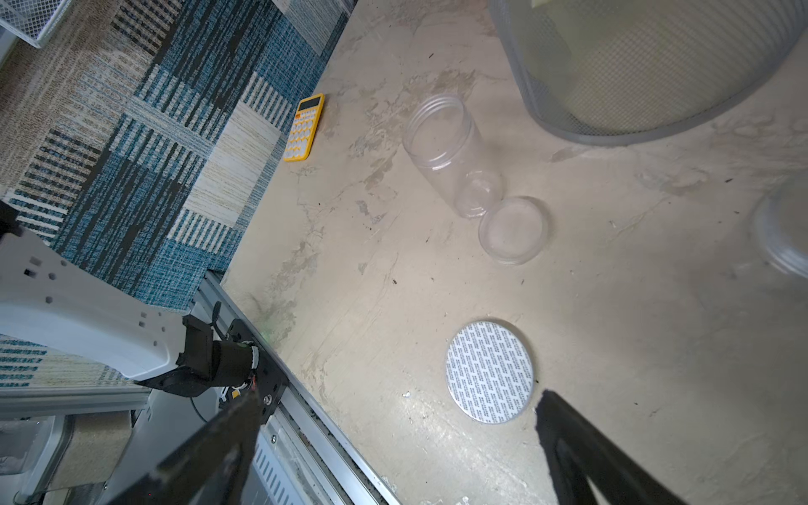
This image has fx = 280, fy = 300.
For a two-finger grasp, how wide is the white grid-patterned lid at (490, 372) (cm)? 8.3 cm
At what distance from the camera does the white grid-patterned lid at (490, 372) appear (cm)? 27.2 cm
